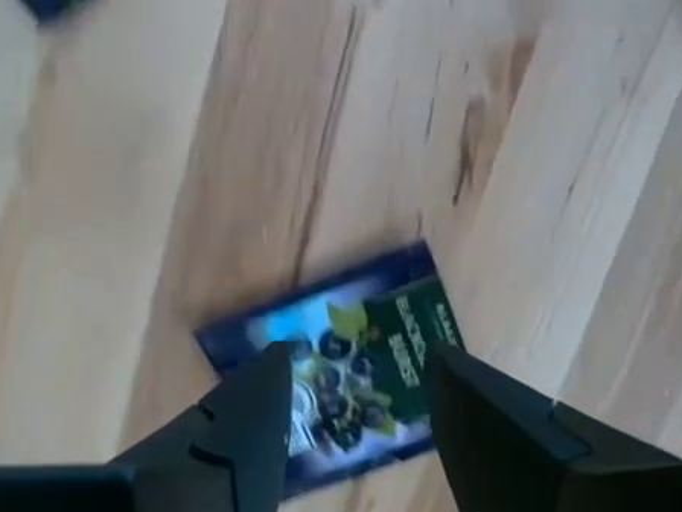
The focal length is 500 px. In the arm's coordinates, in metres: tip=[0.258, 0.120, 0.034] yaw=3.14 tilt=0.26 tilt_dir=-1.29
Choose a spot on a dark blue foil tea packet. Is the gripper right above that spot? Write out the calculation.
Dark blue foil tea packet: pixel (363, 322)
Going straight down, the gripper lands at: (366, 325)
Error right in the image ~ -0.001 m
Error up in the image ~ 0.001 m
Image right, in the arm's axes = (cos(yaw), sin(yaw)) = (cos(3.14), sin(3.14)) = (-1.000, 0.002)
Image up, in the arm's axes = (-sin(yaw), cos(yaw)) = (-0.002, -1.000)
Move = error right * image right + error up * image up = -0.001 * (-1.000, 0.002) + 0.001 * (-0.002, -1.000) = (0.001, -0.001) m
New position = tip + move = (0.258, 0.120) + (0.001, -0.001) = (0.259, 0.119) m
Length of the move = sqrt(0.001**2 + (-0.001)**2) = 0.001 m
Lined up (within 0.02 m)? 0.001 < 0.02, so yes
